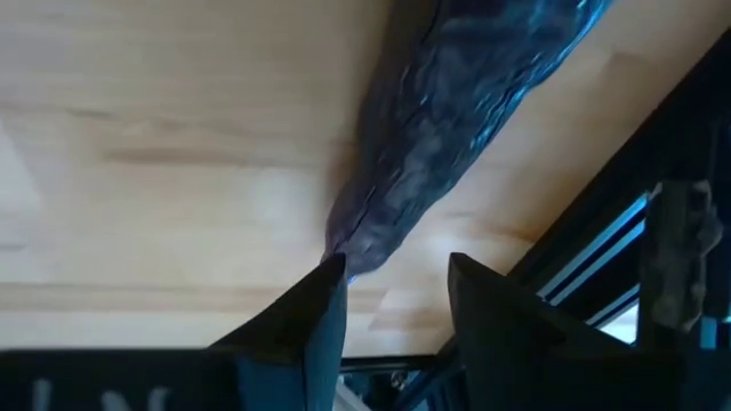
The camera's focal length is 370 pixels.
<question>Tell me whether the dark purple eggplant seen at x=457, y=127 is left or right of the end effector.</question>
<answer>right</answer>
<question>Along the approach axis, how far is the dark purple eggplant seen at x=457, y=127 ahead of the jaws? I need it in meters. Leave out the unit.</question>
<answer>0.007</answer>
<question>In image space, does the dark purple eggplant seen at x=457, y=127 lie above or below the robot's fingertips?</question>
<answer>above</answer>
